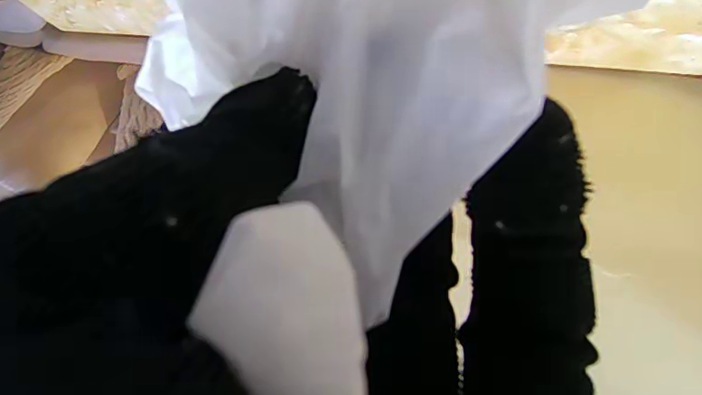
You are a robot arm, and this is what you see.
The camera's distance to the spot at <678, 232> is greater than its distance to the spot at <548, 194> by two hundred thirty-seven millimetres.
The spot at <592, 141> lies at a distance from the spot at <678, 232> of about seventy-nine millimetres.
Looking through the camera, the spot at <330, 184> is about ninety-five millimetres away.
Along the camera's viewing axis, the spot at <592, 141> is three hundred eighty-three millimetres out.
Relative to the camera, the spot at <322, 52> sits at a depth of one hundred one millimetres.
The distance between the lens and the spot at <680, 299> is three hundred thirty-eight millimetres.
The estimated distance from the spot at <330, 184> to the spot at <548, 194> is forty-nine millimetres.
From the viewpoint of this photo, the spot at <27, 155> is five hundred seventy-two millimetres away.
